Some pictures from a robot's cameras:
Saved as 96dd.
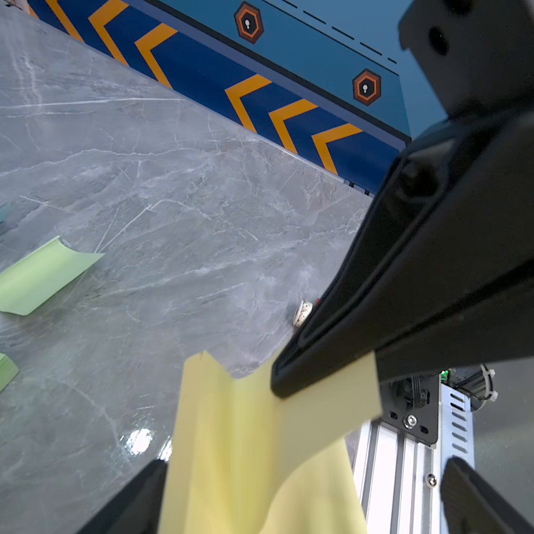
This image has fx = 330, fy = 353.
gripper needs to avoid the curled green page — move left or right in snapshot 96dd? right
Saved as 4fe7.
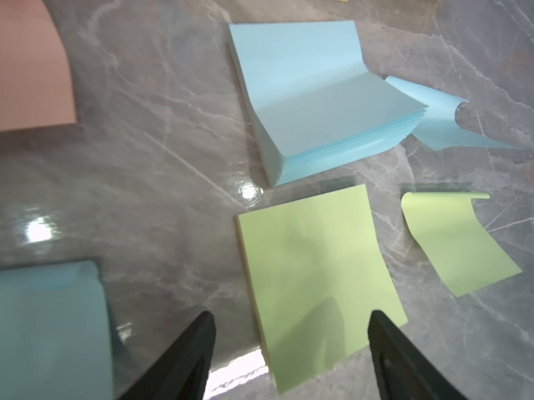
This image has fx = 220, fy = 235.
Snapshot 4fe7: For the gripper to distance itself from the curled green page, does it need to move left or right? left
